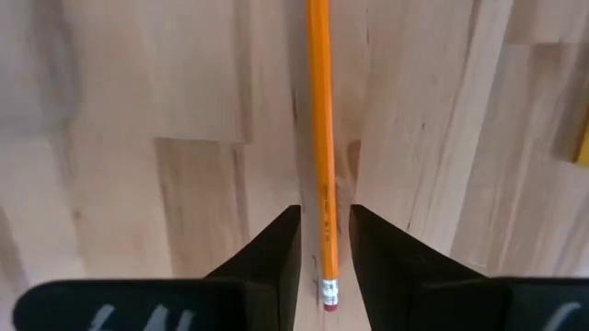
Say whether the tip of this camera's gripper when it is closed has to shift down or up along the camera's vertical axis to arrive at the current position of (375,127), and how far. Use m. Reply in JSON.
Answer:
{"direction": "up", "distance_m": 0.034}

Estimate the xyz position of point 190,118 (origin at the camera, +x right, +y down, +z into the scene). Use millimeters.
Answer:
(-45, -21, 124)

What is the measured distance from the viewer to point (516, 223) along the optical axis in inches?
4.93

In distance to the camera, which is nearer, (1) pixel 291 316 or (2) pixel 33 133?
(1) pixel 291 316

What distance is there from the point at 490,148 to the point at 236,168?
4.08 inches

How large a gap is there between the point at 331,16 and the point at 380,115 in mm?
40

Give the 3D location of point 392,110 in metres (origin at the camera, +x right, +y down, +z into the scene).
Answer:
(0.036, -0.022, 0.114)

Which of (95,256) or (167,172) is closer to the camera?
(167,172)

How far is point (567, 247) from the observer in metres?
0.126

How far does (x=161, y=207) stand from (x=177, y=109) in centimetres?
4.9

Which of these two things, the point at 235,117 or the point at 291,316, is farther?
the point at 235,117

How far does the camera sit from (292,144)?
0.406 feet

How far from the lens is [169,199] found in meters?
0.140

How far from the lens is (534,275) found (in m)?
0.133

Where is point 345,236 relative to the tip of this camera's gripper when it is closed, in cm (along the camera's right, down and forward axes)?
(1.0, 1.3, 2.8)

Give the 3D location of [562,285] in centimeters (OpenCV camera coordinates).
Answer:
(3.1, 1.4, 3.5)

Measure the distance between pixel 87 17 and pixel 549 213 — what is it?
201mm

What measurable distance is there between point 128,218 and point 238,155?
0.224 ft

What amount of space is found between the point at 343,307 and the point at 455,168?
88mm

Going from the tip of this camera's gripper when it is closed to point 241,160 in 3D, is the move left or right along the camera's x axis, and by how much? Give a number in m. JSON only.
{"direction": "left", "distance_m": 0.036}

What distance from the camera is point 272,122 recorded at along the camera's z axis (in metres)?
0.121

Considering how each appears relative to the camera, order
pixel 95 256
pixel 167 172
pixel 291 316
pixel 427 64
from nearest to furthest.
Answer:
pixel 291 316 → pixel 427 64 → pixel 167 172 → pixel 95 256

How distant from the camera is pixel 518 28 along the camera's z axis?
100 mm

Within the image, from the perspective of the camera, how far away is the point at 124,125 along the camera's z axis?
12.9 cm

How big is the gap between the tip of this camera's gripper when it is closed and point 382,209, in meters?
0.033

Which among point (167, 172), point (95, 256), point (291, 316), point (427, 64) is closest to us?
point (291, 316)

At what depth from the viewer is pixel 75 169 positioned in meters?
0.140
